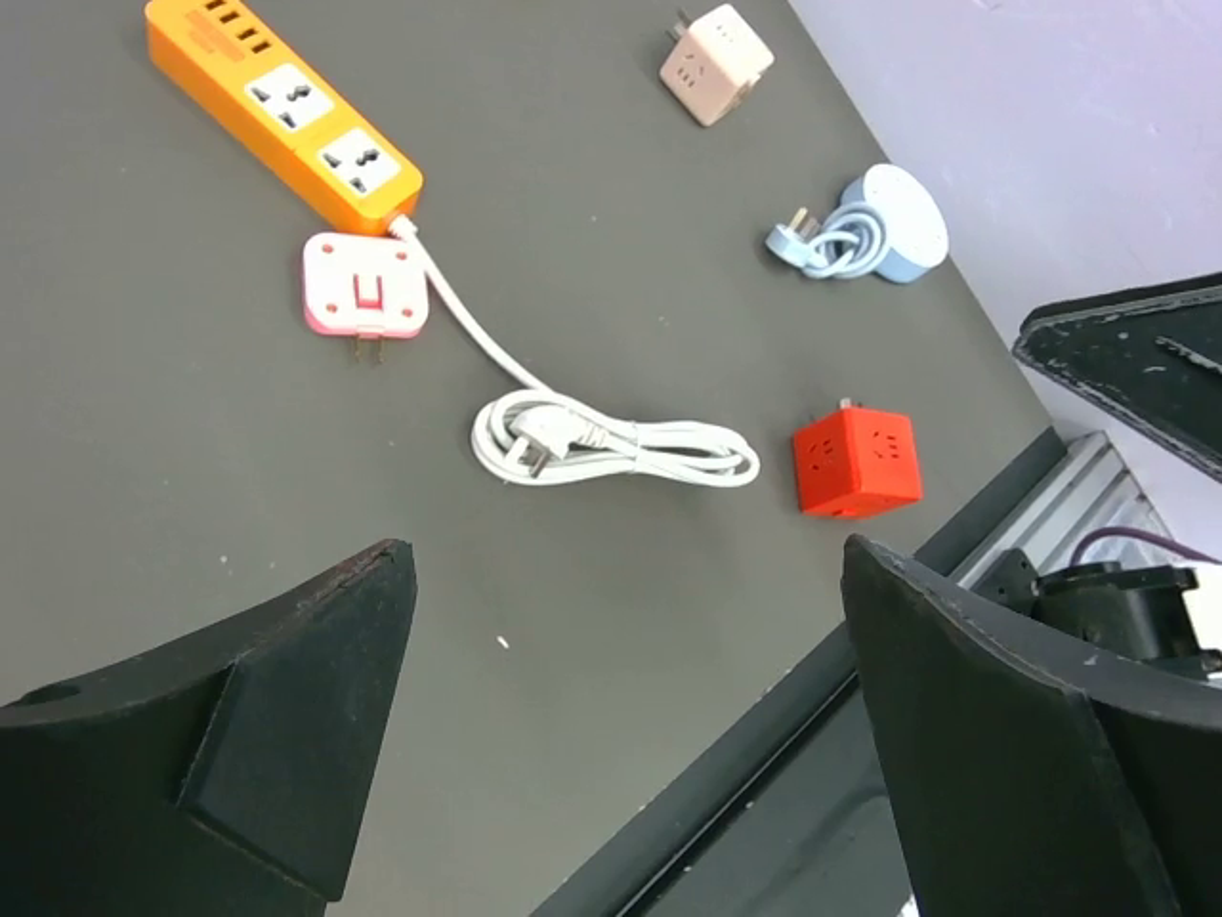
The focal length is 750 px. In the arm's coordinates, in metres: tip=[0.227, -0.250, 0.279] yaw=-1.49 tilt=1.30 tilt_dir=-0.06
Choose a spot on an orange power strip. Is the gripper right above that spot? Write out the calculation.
Orange power strip: at (210, 46)
Going straight down, the gripper lands at: (390, 684)
Error right in the image ~ -0.141 m
Error up in the image ~ 0.315 m
Image right, in the arm's axes = (cos(yaw), sin(yaw)) = (cos(-1.49), sin(-1.49)) = (0.081, -0.997)
Image up, in the arm's axes = (-sin(yaw), cos(yaw)) = (0.997, 0.081)
Move = error right * image right + error up * image up = -0.141 * (0.081, -0.997) + 0.315 * (0.997, 0.081) = (0.303, 0.166) m
New position = tip + move = (0.227, -0.250) + (0.303, 0.166) = (0.530, -0.084) m
Length of the move = sqrt(0.303**2 + 0.166**2) = 0.345 m
Lined up (within 0.02 m)? 0.345 >= 0.02, so no
